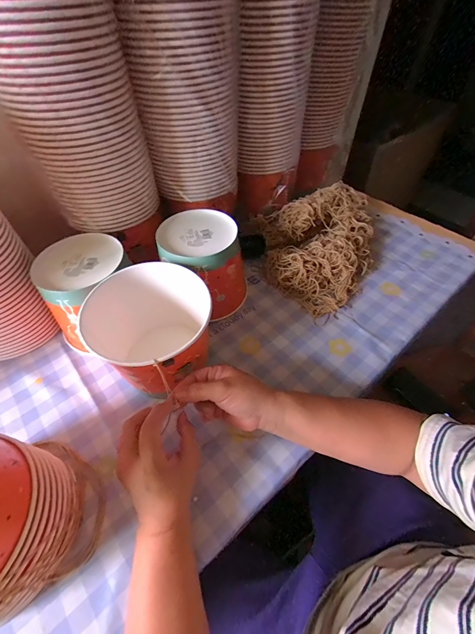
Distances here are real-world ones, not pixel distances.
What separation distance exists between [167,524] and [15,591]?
0.137m

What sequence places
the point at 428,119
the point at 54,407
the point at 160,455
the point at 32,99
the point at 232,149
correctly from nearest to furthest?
the point at 160,455 → the point at 32,99 → the point at 54,407 → the point at 232,149 → the point at 428,119

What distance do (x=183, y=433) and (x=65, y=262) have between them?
1.029 ft

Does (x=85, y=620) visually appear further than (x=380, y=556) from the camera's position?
No

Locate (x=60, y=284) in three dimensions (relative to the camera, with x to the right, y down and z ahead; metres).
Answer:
(-0.249, -0.045, 0.398)

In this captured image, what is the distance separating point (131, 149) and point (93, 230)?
0.139 metres

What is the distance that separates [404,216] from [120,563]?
869 mm

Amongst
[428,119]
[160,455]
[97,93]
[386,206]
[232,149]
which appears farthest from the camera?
[386,206]

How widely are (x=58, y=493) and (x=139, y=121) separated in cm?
49.7

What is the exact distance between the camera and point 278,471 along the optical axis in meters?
0.360

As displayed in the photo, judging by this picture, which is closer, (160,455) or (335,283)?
(160,455)

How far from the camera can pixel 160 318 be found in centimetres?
46.3

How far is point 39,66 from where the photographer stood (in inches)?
11.90

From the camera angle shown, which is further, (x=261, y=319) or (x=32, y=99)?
(x=261, y=319)

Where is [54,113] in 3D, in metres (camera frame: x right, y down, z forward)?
(-0.217, -0.242, 0.335)

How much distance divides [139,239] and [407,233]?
0.621 meters

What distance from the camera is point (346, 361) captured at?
0.457 meters

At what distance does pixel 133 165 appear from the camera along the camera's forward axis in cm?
42.5

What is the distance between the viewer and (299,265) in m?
0.516

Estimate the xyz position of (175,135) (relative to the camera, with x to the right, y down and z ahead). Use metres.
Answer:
(-0.095, -0.280, 0.435)

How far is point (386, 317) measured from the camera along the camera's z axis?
20.03 inches

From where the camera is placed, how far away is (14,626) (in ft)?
0.914

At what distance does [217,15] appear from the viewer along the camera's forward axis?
13.85 inches
